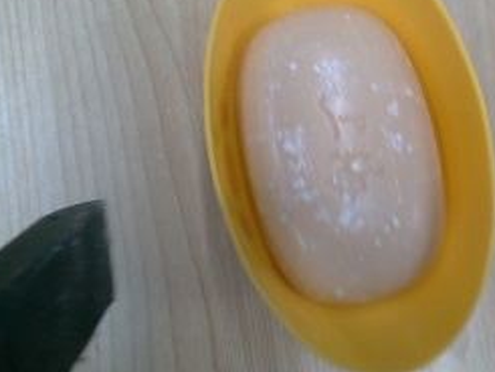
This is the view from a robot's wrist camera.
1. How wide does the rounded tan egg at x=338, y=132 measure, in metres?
~0.056 metres
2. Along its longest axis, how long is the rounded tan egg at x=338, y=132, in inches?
~3.6 inches
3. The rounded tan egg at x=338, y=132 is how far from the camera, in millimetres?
~125 millimetres
